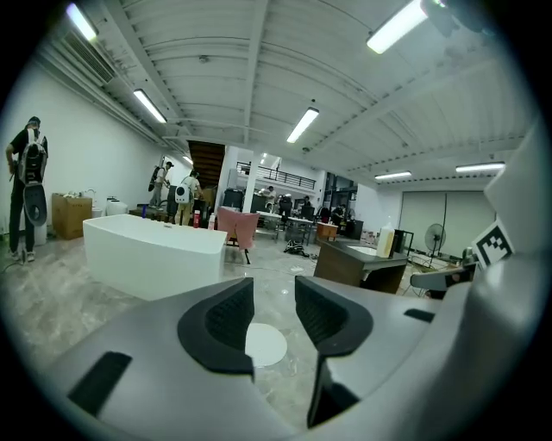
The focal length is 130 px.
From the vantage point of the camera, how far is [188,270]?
2.624 ft

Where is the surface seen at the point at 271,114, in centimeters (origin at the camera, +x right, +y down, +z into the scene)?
(-5.2, -209.4, 225.7)

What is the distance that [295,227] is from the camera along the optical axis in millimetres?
4142

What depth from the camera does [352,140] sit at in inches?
99.40

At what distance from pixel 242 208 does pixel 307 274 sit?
8.283 ft

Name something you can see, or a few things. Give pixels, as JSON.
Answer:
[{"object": "mat", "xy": [266, 344]}]

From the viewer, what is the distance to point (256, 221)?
1928mm

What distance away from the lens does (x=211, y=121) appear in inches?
89.28

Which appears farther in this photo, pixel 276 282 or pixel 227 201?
pixel 227 201

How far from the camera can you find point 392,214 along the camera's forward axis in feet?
13.033

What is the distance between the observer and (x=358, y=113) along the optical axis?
165.2cm

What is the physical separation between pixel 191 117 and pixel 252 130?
5.068ft

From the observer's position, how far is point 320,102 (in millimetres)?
1677

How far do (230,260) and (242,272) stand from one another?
1.302 ft

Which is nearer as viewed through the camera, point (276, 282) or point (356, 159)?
point (276, 282)

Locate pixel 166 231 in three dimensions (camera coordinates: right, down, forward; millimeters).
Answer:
(-1038, 136, 1041)

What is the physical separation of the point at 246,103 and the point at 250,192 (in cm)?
220.4

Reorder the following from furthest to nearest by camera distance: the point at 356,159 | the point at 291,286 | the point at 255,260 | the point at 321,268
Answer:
1. the point at 356,159
2. the point at 255,260
3. the point at 291,286
4. the point at 321,268
